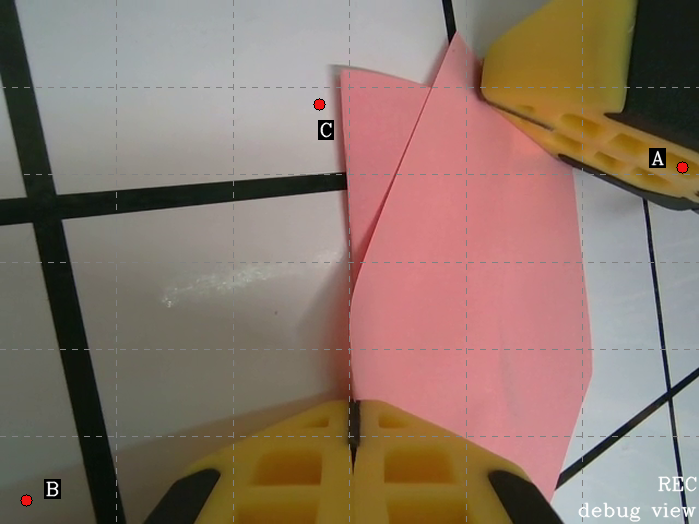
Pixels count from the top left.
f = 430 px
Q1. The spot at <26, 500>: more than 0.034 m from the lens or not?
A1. yes

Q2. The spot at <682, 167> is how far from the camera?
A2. 0.103 m

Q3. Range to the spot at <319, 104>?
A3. 0.095 m

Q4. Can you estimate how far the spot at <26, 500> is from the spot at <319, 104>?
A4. 0.088 m

